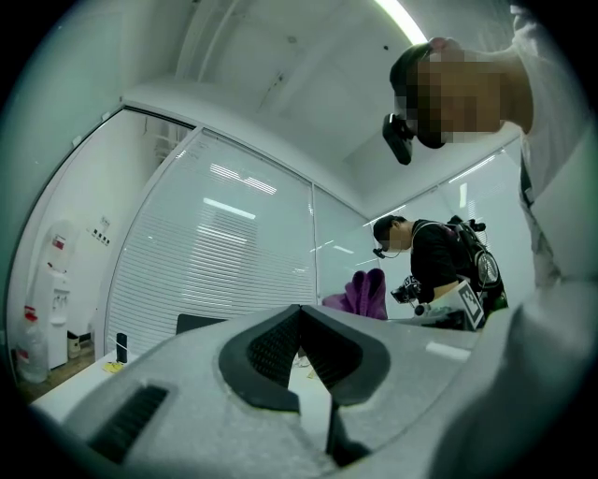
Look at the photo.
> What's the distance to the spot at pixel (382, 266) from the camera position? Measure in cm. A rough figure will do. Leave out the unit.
181
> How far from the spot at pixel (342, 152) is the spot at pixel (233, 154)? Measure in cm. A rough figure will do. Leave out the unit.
238
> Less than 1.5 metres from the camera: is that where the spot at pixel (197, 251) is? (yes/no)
yes
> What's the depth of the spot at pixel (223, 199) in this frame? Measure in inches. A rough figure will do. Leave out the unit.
35
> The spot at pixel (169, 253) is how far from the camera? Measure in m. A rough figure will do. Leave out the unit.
0.59
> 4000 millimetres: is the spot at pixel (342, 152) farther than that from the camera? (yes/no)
no
